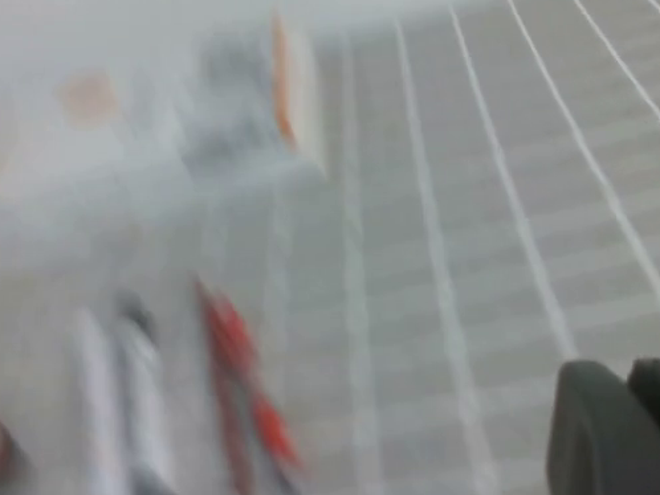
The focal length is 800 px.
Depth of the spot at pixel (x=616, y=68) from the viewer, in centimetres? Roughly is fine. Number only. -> 56
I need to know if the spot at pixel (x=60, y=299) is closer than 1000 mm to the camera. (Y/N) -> Y
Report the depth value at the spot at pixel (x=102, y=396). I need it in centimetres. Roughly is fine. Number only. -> 42
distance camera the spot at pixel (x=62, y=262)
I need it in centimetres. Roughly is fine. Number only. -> 56
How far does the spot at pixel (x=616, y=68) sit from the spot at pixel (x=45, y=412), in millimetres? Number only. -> 427
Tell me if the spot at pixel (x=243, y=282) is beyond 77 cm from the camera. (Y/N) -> N
